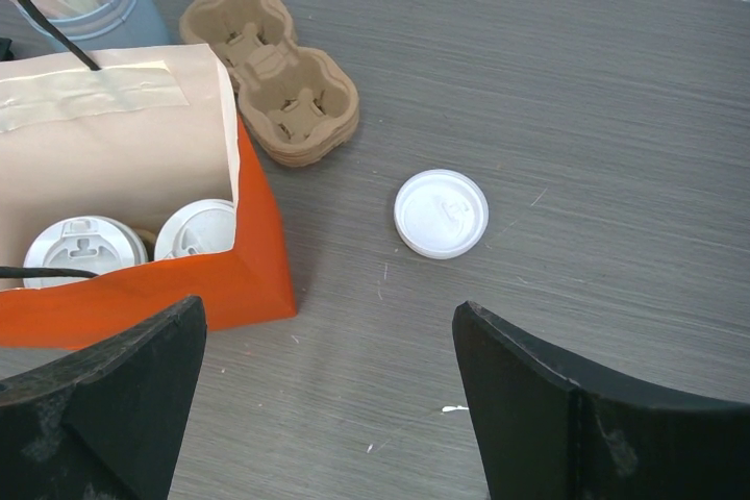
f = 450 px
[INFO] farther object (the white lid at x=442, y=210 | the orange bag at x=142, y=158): white lid
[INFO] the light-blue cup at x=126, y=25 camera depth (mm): 399
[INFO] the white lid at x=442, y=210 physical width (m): 0.094
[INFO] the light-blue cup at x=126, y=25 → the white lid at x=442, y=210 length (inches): 13.4
